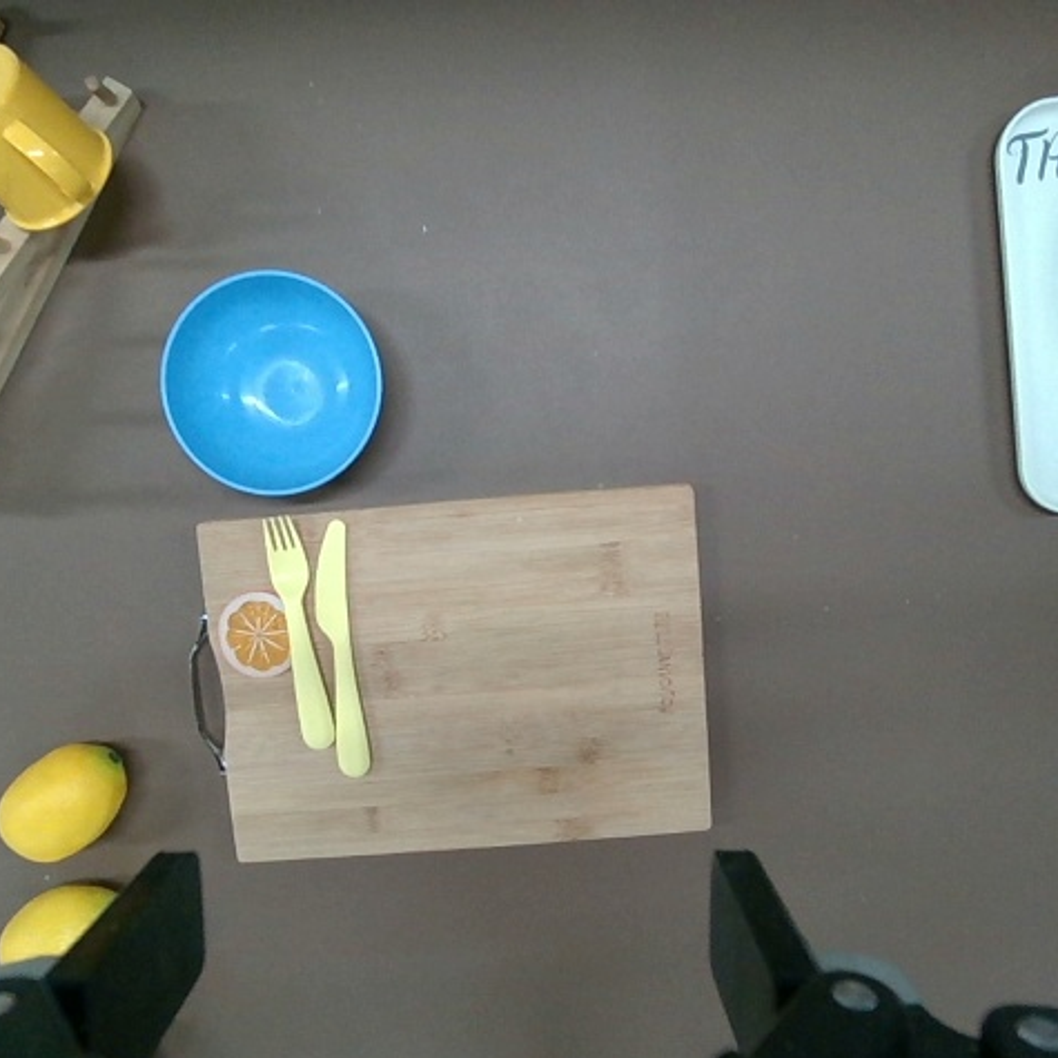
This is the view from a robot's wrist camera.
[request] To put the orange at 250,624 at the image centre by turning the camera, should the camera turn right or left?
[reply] left
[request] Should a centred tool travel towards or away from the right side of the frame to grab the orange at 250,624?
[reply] away from
